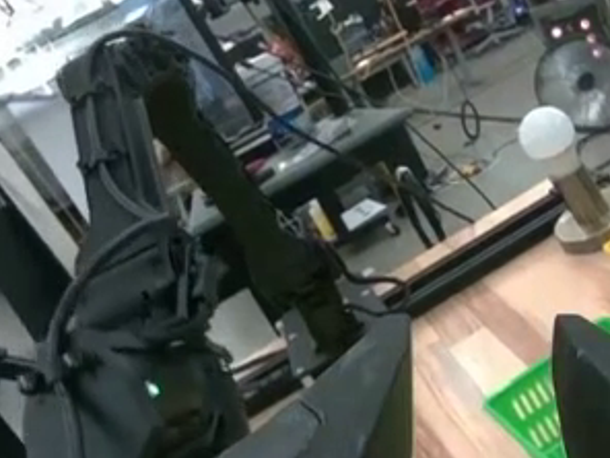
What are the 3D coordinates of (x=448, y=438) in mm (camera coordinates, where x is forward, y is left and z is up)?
(533, -117, -170)

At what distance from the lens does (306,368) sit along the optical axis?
74.6 centimetres

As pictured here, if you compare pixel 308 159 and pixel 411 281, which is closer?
pixel 411 281

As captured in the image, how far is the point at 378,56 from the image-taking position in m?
4.324

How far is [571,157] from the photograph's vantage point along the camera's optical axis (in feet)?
2.178

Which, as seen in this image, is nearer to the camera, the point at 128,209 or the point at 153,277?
the point at 153,277

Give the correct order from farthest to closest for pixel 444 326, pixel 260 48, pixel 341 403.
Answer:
pixel 260 48 > pixel 444 326 > pixel 341 403

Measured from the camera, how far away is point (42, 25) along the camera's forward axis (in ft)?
13.852

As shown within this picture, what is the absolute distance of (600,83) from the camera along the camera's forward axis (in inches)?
131.97

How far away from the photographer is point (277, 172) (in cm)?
132.2

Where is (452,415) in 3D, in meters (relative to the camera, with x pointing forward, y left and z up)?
(0.558, -0.126, -0.159)

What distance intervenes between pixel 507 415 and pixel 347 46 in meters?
4.079

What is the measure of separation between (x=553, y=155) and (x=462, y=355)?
0.228 metres

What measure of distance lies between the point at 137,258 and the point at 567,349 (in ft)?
1.163

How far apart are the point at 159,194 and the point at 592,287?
40.9 cm

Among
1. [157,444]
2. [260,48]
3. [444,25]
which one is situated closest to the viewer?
[157,444]

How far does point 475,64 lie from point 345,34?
2.876 feet

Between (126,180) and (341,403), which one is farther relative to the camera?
(126,180)

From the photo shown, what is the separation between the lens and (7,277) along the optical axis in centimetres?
405.7

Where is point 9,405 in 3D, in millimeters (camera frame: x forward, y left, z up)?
(764, 305, -185)

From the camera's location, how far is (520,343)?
594 mm

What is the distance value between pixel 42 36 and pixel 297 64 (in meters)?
3.023

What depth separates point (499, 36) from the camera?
424.1cm
